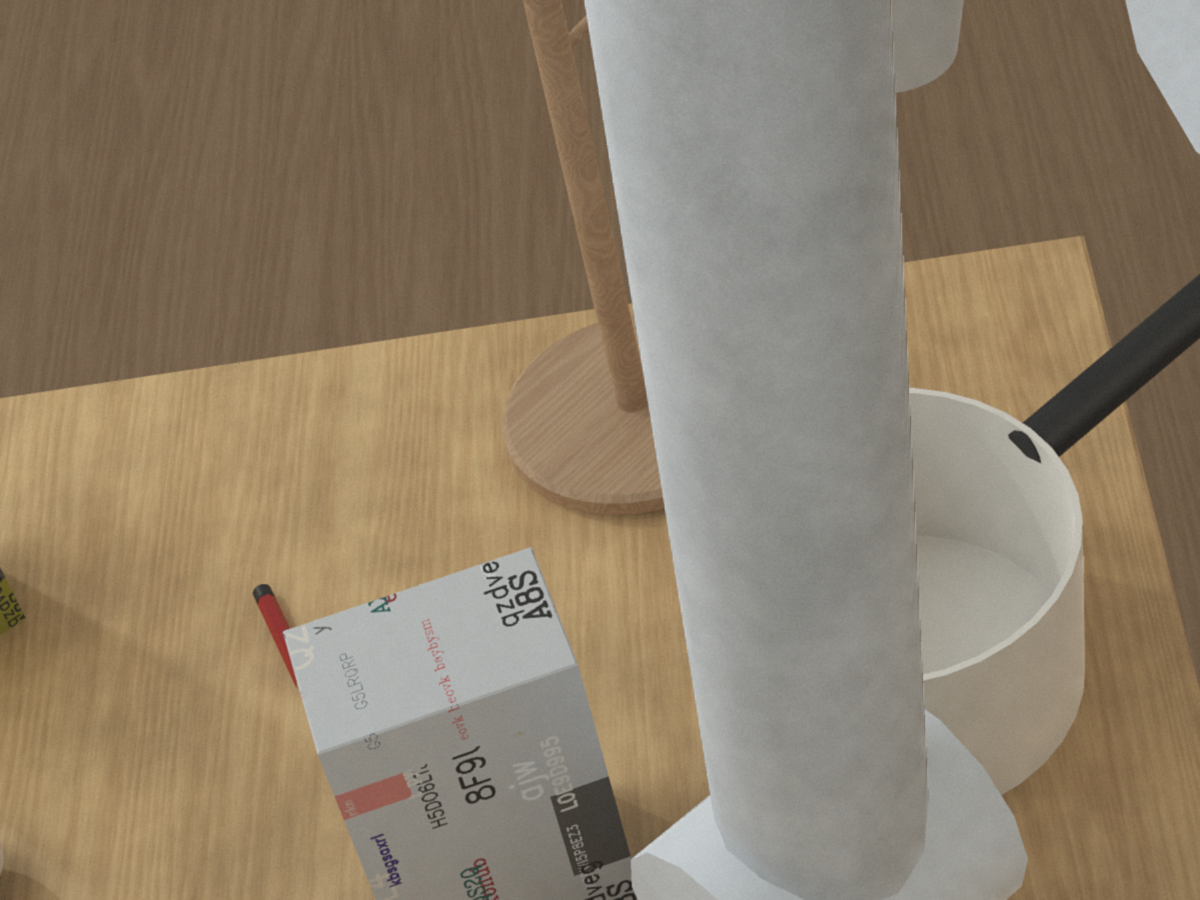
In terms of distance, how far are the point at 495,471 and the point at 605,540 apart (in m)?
0.078

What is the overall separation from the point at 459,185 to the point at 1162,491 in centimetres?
77.6

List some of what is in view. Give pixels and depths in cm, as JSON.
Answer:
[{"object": "box", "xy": [463, 741], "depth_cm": 99.3}]

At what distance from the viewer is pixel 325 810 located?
115.9 cm

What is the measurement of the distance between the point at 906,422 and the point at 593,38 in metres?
0.173

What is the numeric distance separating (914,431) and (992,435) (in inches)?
1.54

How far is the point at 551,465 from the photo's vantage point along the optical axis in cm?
126.8

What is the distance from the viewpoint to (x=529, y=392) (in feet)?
4.288

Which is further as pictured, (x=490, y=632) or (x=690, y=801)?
(x=690, y=801)

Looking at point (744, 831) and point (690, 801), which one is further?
point (690, 801)

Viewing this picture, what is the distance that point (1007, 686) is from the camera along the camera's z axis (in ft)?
3.460

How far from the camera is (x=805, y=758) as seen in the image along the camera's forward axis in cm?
85.2

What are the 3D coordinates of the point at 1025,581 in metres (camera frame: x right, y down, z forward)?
(0.193, 0.060, 1.178)

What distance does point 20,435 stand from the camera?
1.371 m

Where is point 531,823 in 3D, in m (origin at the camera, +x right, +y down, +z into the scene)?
(-0.027, 0.149, 1.037)

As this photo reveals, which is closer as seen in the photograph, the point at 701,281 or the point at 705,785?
the point at 701,281

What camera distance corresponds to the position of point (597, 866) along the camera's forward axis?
106.8cm

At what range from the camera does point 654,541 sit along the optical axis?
48.82 inches
